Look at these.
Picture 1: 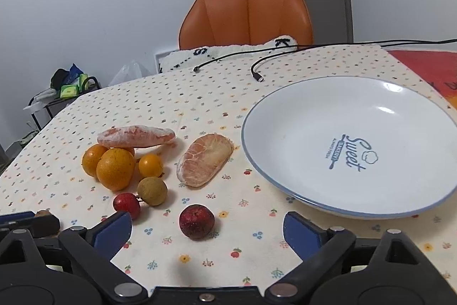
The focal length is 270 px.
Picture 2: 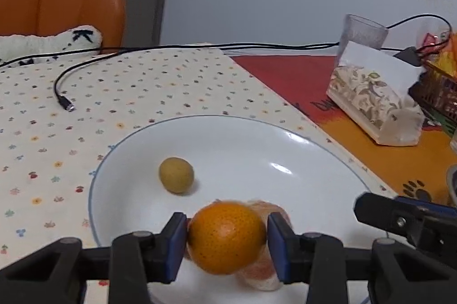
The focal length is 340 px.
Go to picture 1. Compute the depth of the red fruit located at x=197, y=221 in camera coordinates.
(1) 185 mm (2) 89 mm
1
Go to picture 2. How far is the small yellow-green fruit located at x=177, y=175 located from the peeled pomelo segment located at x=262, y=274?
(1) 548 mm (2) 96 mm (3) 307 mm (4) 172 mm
2
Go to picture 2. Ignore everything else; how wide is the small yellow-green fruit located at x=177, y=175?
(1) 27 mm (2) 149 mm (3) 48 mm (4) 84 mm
1
